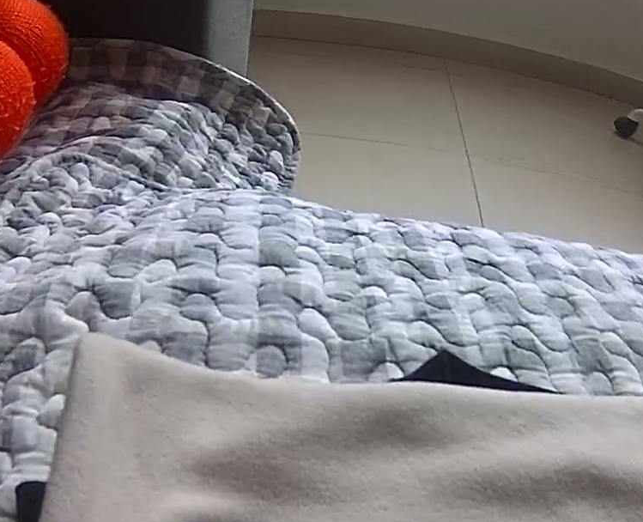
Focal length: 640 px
**Question:** depth from camera for the spot at [333, 10]
Answer in feet. Digits only.
**Answer:** 6.3

**Question:** Please identify which of the spot at [378, 44] and the spot at [124, 393] is nearest the camera.
**Answer:** spot at [124, 393]

**Question:** How far is the spot at [491, 462] from where the picture was taken in feet? Digits only.
**Answer:** 0.6

**Question:** Tell me if the spot at [447, 194] is farther away than the spot at [642, 54]. Write 1 for yes and 0 for no.
**Answer:** 0

**Question:** The spot at [123, 488] — depth in feet? Digits only.
**Answer:** 0.5

